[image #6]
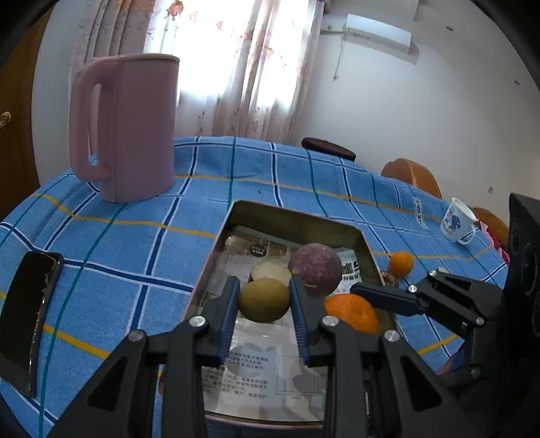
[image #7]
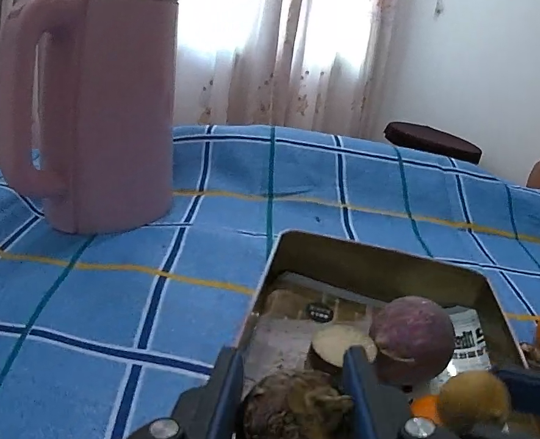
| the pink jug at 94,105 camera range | 26.5 centimeters |
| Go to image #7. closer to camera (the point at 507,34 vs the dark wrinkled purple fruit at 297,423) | the dark wrinkled purple fruit at 297,423 |
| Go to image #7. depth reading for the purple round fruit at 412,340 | 17.0 centimeters |
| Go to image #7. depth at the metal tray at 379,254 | 24.3 centimeters |
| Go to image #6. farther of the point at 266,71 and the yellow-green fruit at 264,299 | the point at 266,71 |
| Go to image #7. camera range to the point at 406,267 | 24.1 centimeters |
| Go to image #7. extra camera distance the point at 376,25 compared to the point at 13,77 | 184.2 centimeters |
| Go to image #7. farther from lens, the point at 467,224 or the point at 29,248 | the point at 467,224 |
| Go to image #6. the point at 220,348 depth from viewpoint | 6.9 centimeters |
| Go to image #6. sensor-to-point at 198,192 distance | 30.3 centimeters |
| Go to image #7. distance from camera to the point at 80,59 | 24.4 centimeters |
